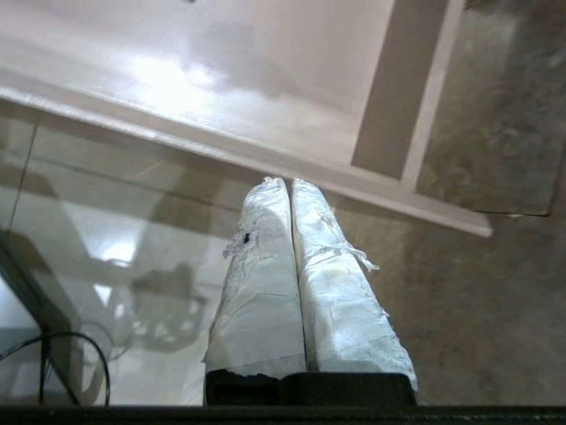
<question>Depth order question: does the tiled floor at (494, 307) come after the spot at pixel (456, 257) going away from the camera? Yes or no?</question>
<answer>No.</answer>
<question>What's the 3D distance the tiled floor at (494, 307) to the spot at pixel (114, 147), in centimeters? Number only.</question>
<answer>60.7</answer>
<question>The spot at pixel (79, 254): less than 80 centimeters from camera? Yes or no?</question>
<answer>Yes.</answer>
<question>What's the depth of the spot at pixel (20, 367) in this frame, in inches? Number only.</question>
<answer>16.3</answer>
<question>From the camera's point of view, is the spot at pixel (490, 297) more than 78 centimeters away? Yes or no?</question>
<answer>No.</answer>
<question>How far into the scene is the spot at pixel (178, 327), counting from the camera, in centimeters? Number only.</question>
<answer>69.6</answer>
